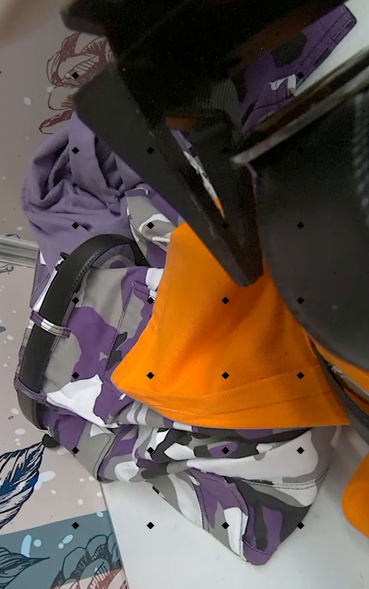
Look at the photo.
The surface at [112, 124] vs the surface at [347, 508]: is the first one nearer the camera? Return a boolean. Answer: true
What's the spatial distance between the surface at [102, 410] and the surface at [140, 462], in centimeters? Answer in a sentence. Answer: It's about 10.2 centimetres.
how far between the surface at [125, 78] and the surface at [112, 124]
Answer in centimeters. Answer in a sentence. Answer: I get 1.3 centimetres.
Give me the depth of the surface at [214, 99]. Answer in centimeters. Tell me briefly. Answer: Maybe 15.9 centimetres.
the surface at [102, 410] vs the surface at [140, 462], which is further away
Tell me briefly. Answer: The surface at [102, 410], I'd say.
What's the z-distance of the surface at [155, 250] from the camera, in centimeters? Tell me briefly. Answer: 45.0 centimetres or so.
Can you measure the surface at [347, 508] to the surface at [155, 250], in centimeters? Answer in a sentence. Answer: That's roughly 31.5 centimetres.
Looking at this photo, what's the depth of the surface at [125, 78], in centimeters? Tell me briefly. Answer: About 12.6 centimetres.
